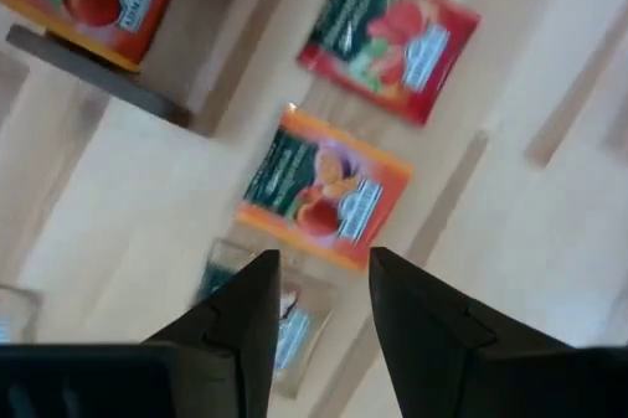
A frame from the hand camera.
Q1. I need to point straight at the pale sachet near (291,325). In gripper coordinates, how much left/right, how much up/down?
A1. left by 1.0 cm, down by 8.5 cm

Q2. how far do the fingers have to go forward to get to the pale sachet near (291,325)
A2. 8.7 cm

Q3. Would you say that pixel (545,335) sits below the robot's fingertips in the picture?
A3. yes

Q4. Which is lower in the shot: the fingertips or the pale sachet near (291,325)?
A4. the pale sachet near (291,325)

